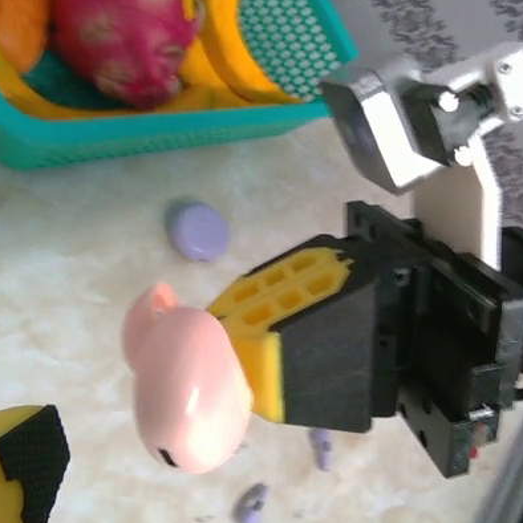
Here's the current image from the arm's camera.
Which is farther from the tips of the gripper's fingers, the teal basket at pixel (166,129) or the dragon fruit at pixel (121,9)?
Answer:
The dragon fruit
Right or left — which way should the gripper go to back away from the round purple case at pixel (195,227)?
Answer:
Right
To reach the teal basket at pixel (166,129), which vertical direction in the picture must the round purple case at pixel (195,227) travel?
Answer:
Up
